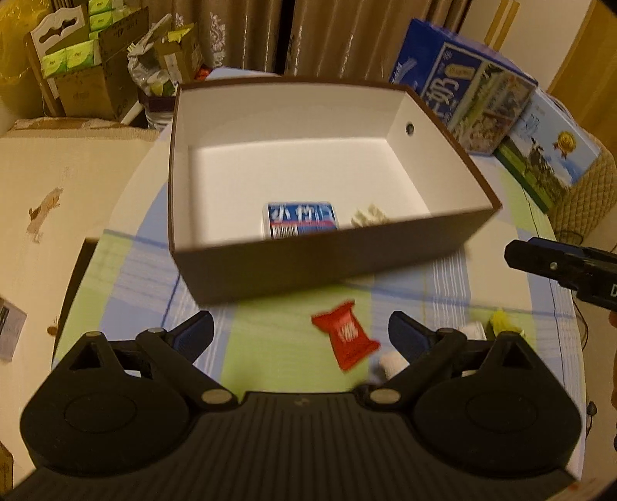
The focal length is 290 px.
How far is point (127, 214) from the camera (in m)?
0.325
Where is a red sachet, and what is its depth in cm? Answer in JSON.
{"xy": [344, 335], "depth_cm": 27.2}
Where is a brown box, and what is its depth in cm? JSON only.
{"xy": [308, 265], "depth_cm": 25.8}
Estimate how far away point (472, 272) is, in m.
0.365
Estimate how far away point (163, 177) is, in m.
0.364
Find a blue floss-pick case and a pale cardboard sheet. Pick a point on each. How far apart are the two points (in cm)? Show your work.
Blue floss-pick case: pixel (300, 218), depth ≈ 32.1 cm
Pale cardboard sheet: pixel (58, 200), depth ≈ 61.8 cm
Difference in the image plane ≈ 73.2 cm
Depth difference = 61.8 − 32.1 = 29.7 cm
Total distance = √(difference in the image plane² + depth difference²) = √(73.2² + 29.7²) = 79.0 cm
